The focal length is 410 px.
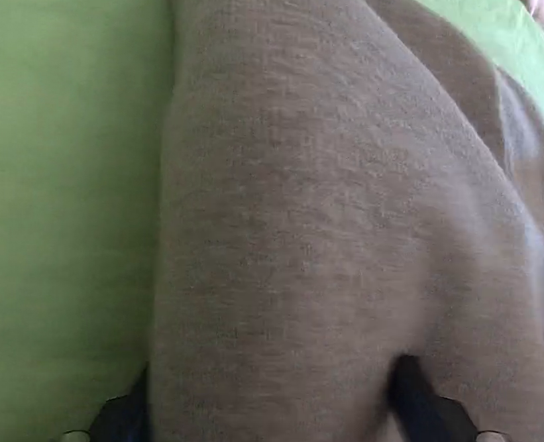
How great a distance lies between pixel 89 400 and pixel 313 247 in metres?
0.067

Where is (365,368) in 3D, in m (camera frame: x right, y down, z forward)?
(0.023, 0.036, 0.095)

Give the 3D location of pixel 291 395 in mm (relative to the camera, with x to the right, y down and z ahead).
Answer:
(4, 37, 82)

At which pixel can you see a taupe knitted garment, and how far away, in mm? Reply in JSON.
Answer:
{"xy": [325, 208], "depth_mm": 94}

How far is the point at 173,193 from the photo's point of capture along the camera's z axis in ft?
0.311

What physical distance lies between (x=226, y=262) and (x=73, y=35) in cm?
8.7

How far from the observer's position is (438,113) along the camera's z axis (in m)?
0.128

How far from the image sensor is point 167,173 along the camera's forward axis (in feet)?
0.323

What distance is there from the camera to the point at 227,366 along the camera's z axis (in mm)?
81

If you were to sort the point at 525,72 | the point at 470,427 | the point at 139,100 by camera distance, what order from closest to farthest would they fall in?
the point at 470,427 < the point at 139,100 < the point at 525,72

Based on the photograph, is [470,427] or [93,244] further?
[93,244]

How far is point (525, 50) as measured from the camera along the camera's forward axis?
0.342 metres

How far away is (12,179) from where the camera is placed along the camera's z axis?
0.093 m

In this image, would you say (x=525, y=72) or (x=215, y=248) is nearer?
(x=215, y=248)

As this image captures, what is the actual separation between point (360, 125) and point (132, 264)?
2.81 inches

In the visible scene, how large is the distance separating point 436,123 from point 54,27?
0.125 m

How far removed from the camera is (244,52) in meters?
0.098

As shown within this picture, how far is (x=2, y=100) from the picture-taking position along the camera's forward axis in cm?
9.3
